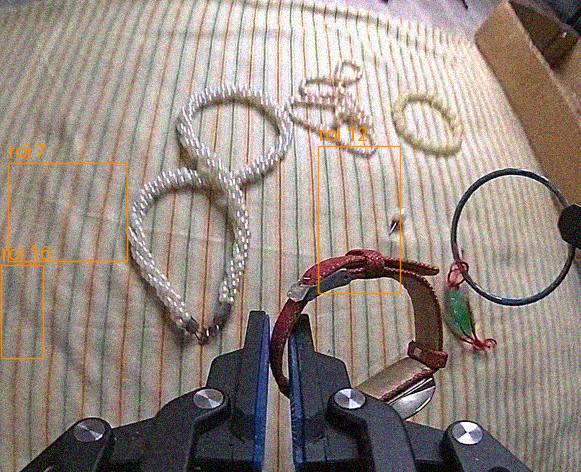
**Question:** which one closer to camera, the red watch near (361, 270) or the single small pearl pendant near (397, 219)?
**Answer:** The red watch, I think.

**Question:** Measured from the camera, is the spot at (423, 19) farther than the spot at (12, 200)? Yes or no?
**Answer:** yes

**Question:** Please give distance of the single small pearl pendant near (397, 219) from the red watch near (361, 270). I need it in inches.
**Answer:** My estimate is 4.5 in.

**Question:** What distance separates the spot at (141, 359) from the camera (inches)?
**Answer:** 6.3 in or so.

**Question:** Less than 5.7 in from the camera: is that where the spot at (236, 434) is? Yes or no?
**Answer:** yes

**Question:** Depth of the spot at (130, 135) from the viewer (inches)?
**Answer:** 7.7 in, roughly.

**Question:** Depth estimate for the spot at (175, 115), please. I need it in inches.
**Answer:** Roughly 8.3 in.

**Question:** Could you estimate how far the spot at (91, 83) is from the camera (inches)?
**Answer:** 7.9 in or so.

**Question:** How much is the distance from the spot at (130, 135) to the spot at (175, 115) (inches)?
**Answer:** The distance is about 1.2 in.

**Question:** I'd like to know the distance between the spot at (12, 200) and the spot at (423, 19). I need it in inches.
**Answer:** About 15.0 in.

